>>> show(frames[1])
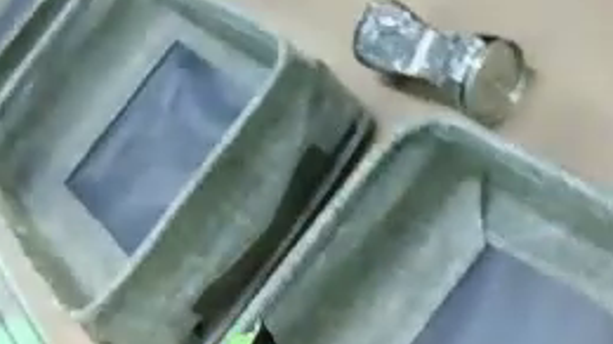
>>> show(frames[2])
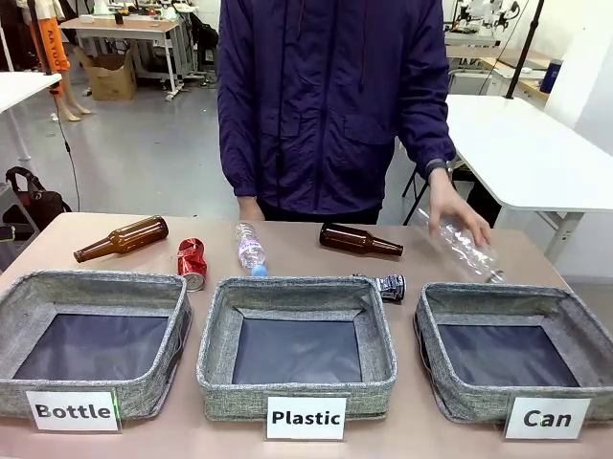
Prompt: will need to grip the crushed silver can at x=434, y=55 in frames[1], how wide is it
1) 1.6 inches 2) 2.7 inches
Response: 1) 1.6 inches

